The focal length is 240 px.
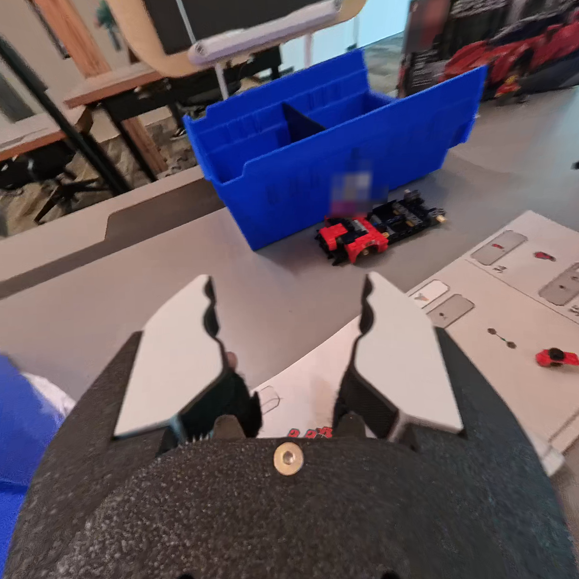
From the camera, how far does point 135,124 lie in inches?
79.81

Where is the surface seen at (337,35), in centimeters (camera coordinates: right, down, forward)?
(66.1, -355.3, 340.1)

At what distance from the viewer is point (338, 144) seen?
0.747 ft

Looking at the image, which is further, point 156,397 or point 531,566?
point 156,397

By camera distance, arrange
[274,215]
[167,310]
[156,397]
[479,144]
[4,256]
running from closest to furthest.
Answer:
[156,397], [167,310], [274,215], [479,144], [4,256]

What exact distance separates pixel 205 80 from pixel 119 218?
4.314ft

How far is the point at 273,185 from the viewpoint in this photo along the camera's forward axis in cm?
23.4

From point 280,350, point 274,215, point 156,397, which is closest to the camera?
point 156,397

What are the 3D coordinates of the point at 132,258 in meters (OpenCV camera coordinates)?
(-0.217, -0.044, 0.336)

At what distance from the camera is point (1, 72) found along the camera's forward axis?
312.6 centimetres

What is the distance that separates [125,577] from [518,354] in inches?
8.92

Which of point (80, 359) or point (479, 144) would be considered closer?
point (80, 359)

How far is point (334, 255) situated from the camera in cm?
25.0

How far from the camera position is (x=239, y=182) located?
219 millimetres

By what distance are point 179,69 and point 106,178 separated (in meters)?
1.256

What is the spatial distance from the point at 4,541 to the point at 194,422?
17.2 centimetres

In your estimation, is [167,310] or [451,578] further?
[167,310]

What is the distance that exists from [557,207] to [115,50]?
4512mm

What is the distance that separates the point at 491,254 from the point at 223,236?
296 mm

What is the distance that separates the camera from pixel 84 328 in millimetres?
269

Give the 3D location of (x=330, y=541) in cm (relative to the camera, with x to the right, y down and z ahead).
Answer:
(0.7, 4.1, 4.0)

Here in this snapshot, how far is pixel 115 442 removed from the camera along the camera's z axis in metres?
0.057

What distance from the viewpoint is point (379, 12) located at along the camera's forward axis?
11.290 ft
